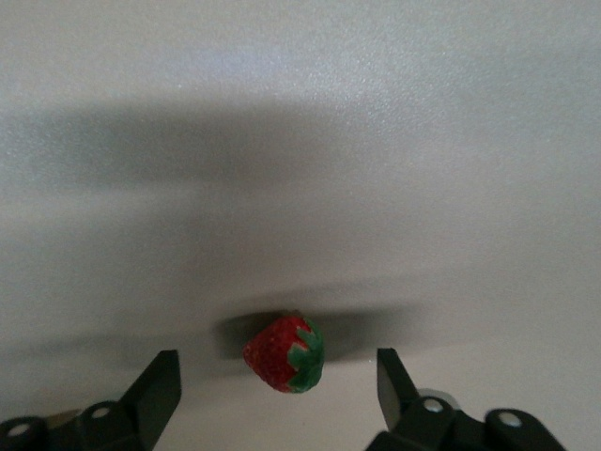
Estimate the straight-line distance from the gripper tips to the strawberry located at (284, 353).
0.019 metres
